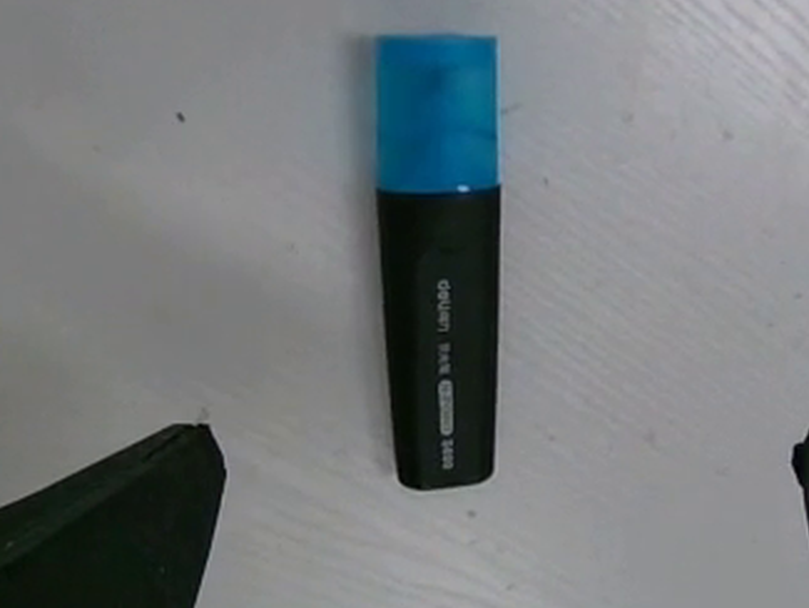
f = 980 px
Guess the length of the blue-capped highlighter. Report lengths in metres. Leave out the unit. 0.103
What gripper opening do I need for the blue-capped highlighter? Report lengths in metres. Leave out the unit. 0.025
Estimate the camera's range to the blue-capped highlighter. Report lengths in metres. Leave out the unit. 0.209
